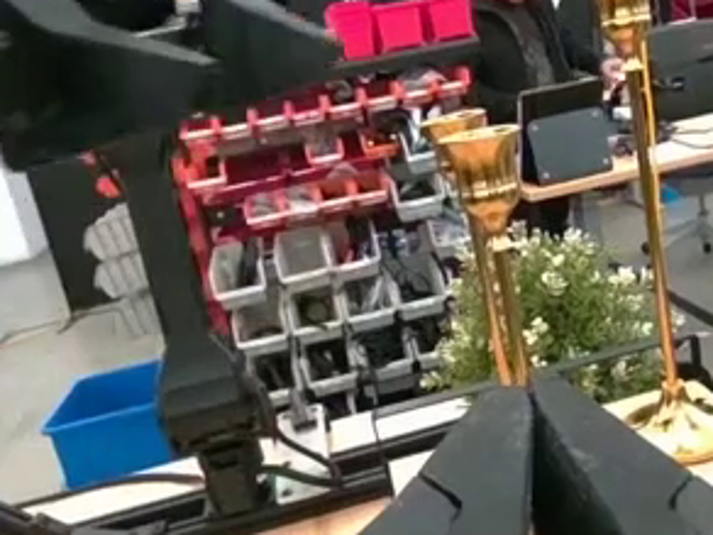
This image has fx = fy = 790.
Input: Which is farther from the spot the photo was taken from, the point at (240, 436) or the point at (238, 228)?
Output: the point at (238, 228)
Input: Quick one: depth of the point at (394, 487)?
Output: 0.70 metres
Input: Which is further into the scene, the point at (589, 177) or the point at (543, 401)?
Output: the point at (589, 177)
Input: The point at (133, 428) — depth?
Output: 2.18 metres
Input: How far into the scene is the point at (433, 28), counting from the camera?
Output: 2.25 metres
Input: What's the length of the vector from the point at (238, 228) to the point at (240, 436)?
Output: 1.75 metres
